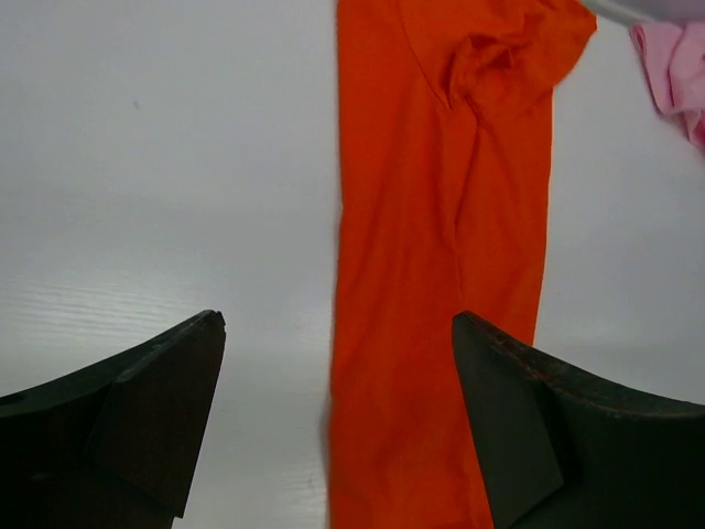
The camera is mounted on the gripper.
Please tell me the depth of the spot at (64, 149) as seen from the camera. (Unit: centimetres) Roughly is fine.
30 cm
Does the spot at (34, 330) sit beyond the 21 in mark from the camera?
No
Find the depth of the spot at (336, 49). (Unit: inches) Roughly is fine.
15 in
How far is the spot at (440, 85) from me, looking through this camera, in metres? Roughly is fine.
0.41 m
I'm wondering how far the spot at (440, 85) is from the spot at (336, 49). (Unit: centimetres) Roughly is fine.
10 cm
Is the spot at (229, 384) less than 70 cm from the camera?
Yes
